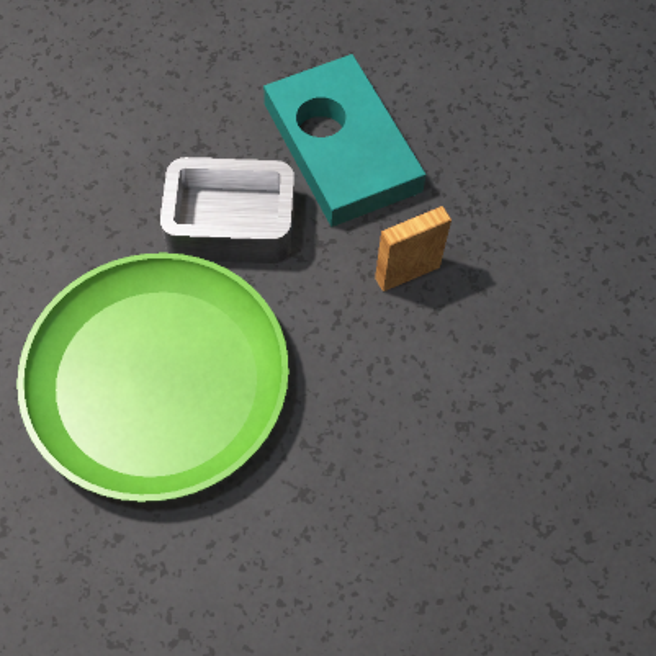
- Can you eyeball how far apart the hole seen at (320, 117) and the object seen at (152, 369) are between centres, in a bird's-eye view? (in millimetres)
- around 219 millimetres
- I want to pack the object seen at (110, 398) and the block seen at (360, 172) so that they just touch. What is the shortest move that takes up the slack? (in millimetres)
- around 77 millimetres
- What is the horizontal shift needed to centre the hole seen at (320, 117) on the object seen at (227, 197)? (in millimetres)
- around 96 millimetres
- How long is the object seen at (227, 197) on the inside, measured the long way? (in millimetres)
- around 67 millimetres
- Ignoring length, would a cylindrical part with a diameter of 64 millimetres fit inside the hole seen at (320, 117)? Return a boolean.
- false
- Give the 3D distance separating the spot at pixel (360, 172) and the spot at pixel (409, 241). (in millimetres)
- around 85 millimetres
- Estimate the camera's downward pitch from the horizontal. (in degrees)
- around 63°
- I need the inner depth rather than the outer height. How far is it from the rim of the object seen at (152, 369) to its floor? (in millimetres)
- around 16 millimetres
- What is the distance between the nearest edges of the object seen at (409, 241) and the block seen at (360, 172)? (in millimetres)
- around 47 millimetres
